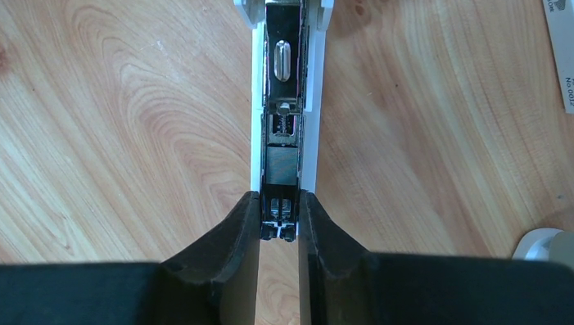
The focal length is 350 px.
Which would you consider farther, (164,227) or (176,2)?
(164,227)

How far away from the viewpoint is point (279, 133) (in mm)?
137

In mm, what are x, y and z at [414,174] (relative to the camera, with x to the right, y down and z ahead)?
(60, 6, 166)

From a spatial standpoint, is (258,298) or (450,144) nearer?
(450,144)

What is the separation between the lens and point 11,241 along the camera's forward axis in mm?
186

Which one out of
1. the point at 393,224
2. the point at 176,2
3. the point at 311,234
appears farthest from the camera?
the point at 393,224

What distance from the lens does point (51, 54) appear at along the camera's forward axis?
6.18 inches

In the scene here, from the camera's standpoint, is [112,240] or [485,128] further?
[112,240]

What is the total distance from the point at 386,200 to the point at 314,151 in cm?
4.6

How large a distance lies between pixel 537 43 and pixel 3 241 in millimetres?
278

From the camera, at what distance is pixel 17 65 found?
15.9 centimetres

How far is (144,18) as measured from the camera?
0.151m

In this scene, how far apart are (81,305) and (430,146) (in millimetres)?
156

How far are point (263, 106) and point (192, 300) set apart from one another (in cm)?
9.5

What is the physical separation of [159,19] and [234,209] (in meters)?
0.092

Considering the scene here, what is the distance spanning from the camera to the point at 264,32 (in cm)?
11.8

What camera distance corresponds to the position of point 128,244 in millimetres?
183

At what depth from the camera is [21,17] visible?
0.502 ft

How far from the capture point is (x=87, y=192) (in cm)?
17.6

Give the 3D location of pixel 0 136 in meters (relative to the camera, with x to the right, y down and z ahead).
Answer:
(-0.143, -0.013, 0.169)

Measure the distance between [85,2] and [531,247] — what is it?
0.750 feet

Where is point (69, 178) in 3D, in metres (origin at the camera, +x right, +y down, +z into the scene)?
(-0.111, 0.008, 0.174)

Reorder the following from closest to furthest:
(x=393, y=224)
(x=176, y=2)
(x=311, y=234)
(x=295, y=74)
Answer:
(x=311, y=234)
(x=295, y=74)
(x=176, y=2)
(x=393, y=224)
